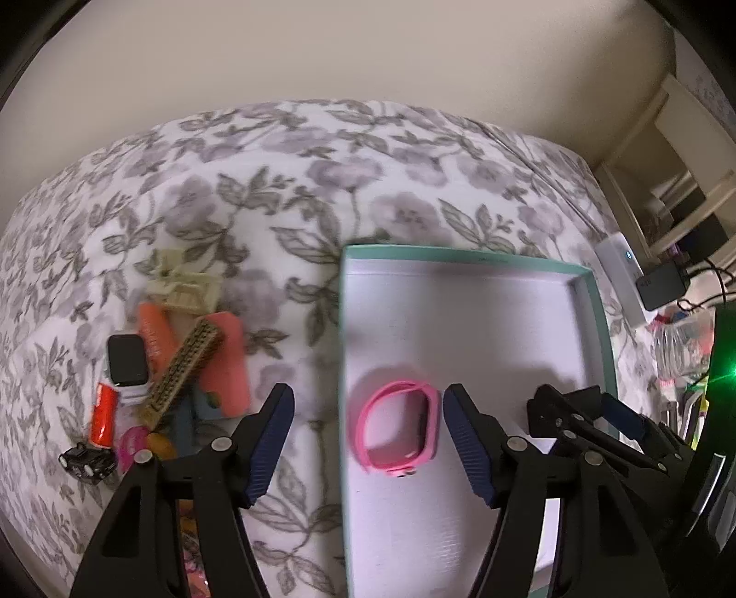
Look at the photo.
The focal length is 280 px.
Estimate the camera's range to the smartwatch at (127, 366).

134 millimeters

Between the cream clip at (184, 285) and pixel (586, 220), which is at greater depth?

Pixel (586, 220)

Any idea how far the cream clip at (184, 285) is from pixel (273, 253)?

75 millimeters

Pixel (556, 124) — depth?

305 millimeters

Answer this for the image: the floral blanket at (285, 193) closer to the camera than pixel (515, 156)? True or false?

True

